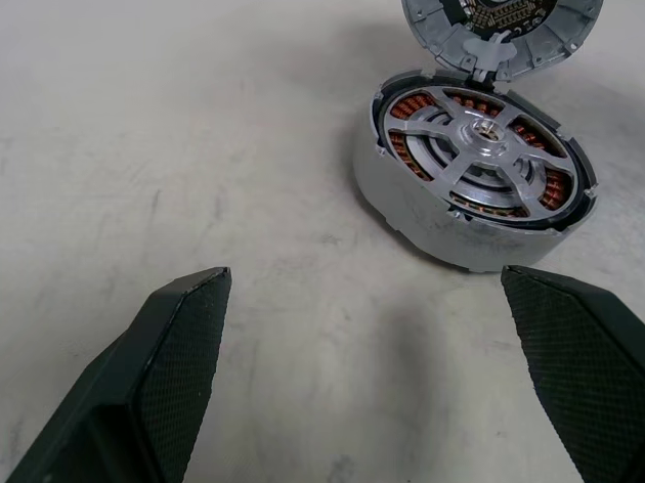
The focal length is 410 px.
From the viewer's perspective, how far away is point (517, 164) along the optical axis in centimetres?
16.1

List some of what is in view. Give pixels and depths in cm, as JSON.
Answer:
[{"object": "spoked rotor", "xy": [484, 138], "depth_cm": 15.9}, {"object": "motor housing", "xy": [474, 190], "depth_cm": 14.6}, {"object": "lid", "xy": [501, 24], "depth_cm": 17.4}]

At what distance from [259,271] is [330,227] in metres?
0.033

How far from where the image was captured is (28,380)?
0.345ft

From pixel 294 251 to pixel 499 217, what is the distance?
0.072m

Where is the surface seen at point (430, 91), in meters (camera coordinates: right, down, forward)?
(0.047, -0.066, 0.178)

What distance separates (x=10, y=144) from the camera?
153mm

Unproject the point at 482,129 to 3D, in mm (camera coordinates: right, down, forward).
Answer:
(65, -46, 165)

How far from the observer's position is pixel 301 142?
0.181m

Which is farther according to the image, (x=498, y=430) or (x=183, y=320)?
(x=498, y=430)

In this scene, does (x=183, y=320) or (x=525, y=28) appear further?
(x=525, y=28)

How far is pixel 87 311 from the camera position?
119 mm

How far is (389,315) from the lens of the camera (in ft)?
0.449

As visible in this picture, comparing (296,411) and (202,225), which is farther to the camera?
(202,225)

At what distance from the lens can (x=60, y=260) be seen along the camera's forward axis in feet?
0.418

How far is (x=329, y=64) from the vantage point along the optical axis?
8.84 inches

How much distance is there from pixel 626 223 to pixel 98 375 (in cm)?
22.5

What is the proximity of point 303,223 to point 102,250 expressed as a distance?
6.9 centimetres
